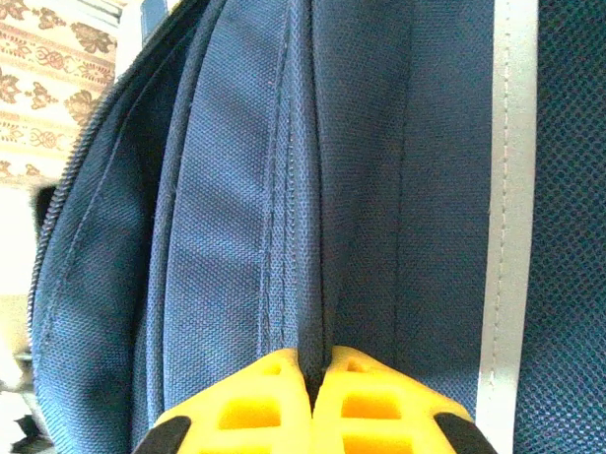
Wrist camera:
Range to the surface at 523,339? Answer in meters. Leave out the unit. 0.087
Depth-wise, the surface at 297,439 or the surface at 373,324: which comes first? surface at 297,439
please estimate depth for the surface at 131,442
Answer in meters. Leave out the unit. 0.113
From the camera, how far is the surface at 71,424? Answer in meters. Leave out the unit. 0.106
How far into the scene is the surface at 436,159, counting from the camera? Answer in meters. Leave out the unit. 0.093
Quick one: depth of the surface at 389,212? Answer in meters. Leave out the unit. 0.095
